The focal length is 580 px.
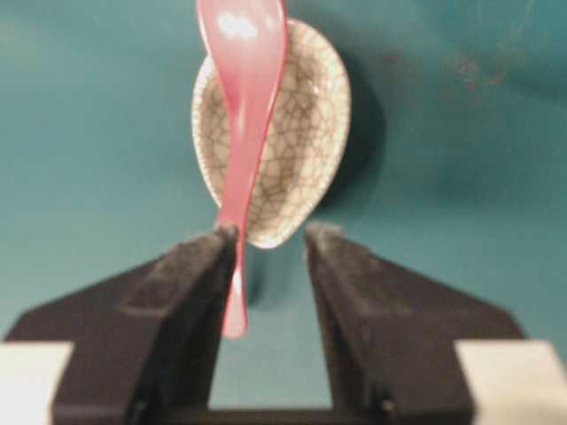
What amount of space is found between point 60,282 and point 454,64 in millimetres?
199

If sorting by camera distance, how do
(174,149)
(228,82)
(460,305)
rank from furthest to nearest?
1. (174,149)
2. (228,82)
3. (460,305)

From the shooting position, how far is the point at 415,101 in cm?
24.1

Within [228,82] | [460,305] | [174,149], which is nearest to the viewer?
[460,305]

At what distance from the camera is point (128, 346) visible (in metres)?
0.081

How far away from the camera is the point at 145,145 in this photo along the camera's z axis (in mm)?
261

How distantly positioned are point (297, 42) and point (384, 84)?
44 millimetres

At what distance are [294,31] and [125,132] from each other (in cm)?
9.3

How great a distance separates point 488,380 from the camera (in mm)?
78

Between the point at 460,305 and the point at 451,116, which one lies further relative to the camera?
the point at 451,116

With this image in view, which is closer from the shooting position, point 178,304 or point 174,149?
point 178,304

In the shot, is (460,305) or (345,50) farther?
(345,50)

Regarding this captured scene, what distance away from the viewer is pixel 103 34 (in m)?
0.267

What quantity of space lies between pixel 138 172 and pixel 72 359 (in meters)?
0.191

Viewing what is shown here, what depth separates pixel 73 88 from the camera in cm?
26.9

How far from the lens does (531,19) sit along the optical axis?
234mm

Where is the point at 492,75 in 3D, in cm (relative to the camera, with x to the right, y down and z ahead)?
(8.7, -6.0, 23.6)

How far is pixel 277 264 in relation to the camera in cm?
24.8

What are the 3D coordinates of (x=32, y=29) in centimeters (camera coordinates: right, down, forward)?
(-11.8, -9.2, 27.4)

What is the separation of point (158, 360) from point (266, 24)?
16.2 centimetres

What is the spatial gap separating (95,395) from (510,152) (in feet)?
0.665

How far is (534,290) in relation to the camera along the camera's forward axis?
229 millimetres

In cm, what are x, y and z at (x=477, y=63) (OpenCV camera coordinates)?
(8.1, -6.5, 23.7)
